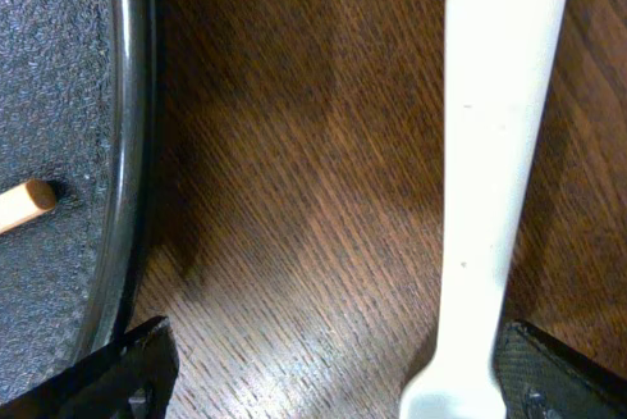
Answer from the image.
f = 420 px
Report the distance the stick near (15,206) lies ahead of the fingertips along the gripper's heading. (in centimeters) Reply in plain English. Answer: The approach-axis offset between the TCP and the stick near (15,206) is 1.2 centimeters.
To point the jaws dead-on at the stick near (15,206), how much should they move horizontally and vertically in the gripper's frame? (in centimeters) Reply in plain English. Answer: The in-plane displacement from the gripper axis to the stick near (15,206) amounts to 7.4 centimeters to the left and 2.8 centimeters up.
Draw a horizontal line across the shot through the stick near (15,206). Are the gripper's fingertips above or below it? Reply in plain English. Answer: In the shot, the gripper's fingertips are below the stick near (15,206).
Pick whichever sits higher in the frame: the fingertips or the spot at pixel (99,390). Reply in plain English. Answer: In the frame, the fingertips appear higher than the spot at pixel (99,390).
